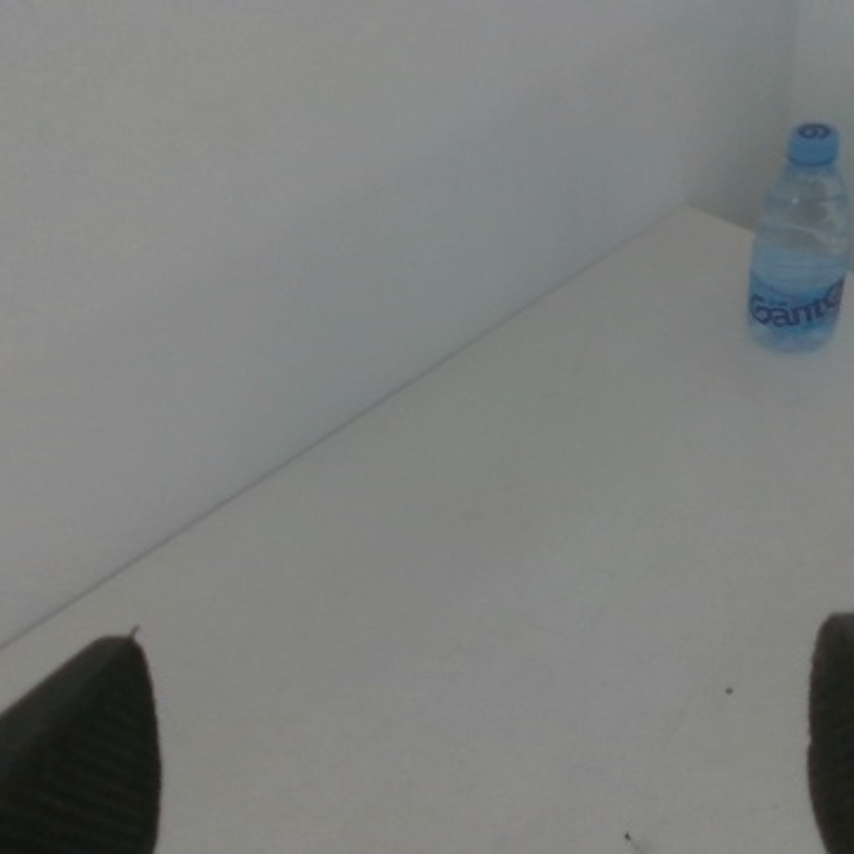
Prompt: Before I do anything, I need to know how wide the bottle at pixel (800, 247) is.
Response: about 6.0 cm

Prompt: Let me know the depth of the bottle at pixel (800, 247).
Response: about 72.2 cm

